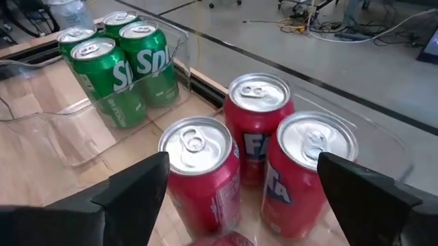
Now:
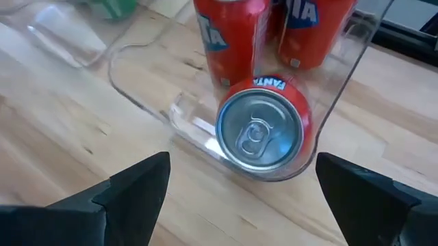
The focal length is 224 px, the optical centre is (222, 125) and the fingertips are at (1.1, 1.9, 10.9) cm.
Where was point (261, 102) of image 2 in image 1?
out of view
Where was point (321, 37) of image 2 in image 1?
[299, 217]
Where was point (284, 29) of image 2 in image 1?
[264, 194]
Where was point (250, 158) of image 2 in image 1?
out of view
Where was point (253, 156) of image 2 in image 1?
out of view
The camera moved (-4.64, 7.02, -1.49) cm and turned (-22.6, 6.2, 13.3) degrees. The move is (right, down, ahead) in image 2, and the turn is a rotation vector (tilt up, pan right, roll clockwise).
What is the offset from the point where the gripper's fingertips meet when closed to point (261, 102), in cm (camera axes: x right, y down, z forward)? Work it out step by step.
In image 1: out of view, so can't triangulate
Depth by eye ≈ 13.3 cm
Right of the camera = (x - centre x) · depth / focal length = (261 - 222) · 13.3 / 224 = 2.3 cm
Down from the camera = (y - centre y) · depth / focal length = (102 - 125) · 13.3 / 224 = -1.4 cm
Offset = (right, down, depth) - fingertips = (2.3, -1.4, 13.3) - (1.1, 1.9, 10.9) = (1.2, -3.3, 2.4) cm
Between the fingers? no
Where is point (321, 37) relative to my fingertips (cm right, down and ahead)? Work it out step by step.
In image 1: (299, 217)
Lens distortion: small
Without the rotation = (299, 217) rotated by (22.6, -6.2, -13.3) degrees = (276, 108)
Shift in y = 108 - 37 = 71 px
Pixels from centre = 108 - 125 = -17 px
Depth = (focal length · move down - pixels from centre · move ahead) / shift = (224 · 7.02 - (-17) · (-1.49)) / 71 = (1572.48 - 25.33) / 71 = 1547.15 / 71 = 21.8 cm
Right of the camera = (x - centre x) · depth / focal length = (321 - 222) · 21.8 / 224 = 9.6 cm
Down from the camera = (y - centre y) · depth / focal length = (37 - 125) · 21.8 / 224 = -8.6 cm
Offset = (right, down, depth) - fingertips = (9.6, -8.6, 21.8) - (1.1, 1.9, 10.9) = (8.5, -10.5, 10.9) cm
Between the fingers? no
